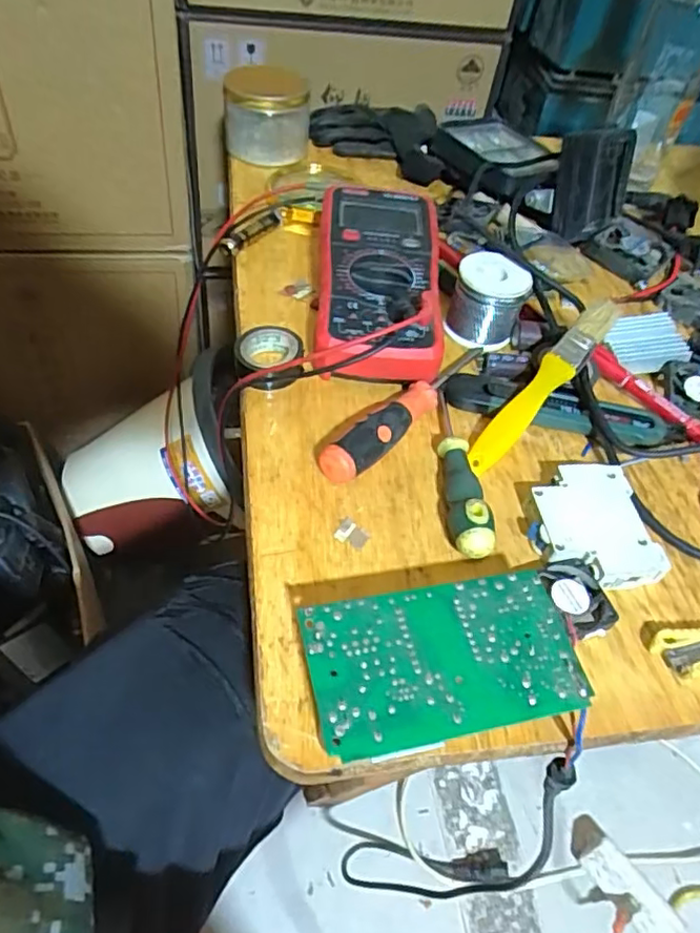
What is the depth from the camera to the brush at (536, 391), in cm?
42.3
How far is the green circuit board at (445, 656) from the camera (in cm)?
29.6
